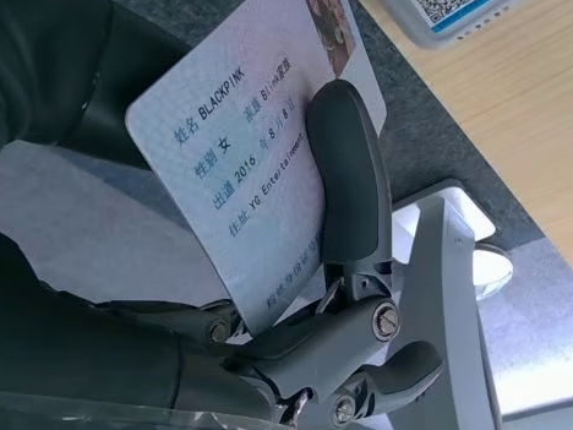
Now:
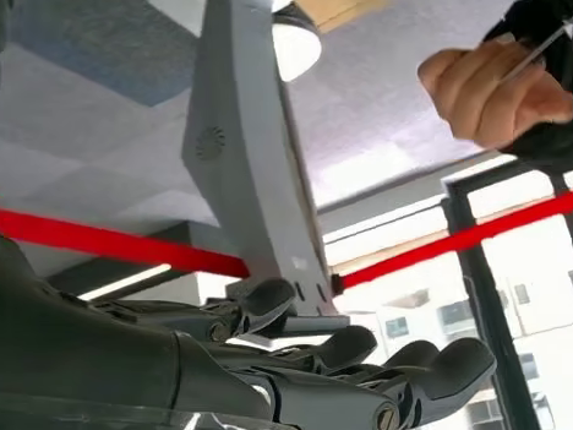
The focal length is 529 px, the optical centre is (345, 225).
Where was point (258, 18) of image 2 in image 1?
[462, 249]
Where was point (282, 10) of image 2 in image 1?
[484, 239]
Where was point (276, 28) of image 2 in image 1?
[476, 255]
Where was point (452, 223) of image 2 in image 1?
out of view
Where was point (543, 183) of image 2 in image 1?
out of view
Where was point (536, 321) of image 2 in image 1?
out of view
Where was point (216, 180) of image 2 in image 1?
[417, 426]
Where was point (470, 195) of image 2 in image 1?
out of view
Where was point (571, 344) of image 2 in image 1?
out of view
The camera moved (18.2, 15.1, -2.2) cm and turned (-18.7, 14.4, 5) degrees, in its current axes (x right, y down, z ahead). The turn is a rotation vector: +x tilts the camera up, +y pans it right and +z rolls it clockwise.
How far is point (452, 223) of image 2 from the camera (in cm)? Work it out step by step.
In image 1: out of view, so can't triangulate
Depth by eye ≈ 351.7 cm
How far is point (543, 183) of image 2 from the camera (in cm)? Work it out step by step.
In image 1: out of view, so can't triangulate
Depth by eye ≈ 337.5 cm
